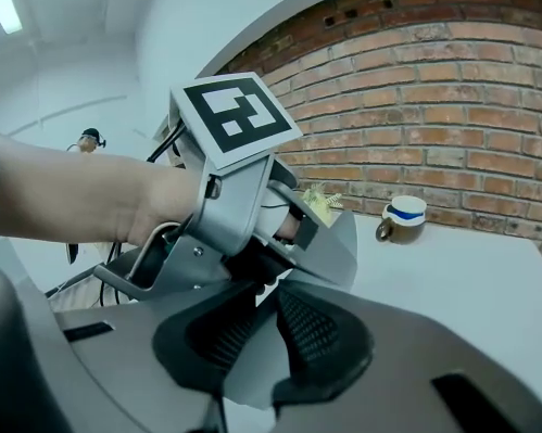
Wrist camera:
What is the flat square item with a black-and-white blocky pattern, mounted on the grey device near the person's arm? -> It is a printed fiducial marker.
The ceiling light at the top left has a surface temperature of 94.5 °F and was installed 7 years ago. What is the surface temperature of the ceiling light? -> 94.5 °F
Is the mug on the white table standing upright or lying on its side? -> The mug is standing upright.
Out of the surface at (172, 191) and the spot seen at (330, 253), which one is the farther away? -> the spot seen at (330, 253)
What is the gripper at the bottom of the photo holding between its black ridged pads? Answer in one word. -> Nothing
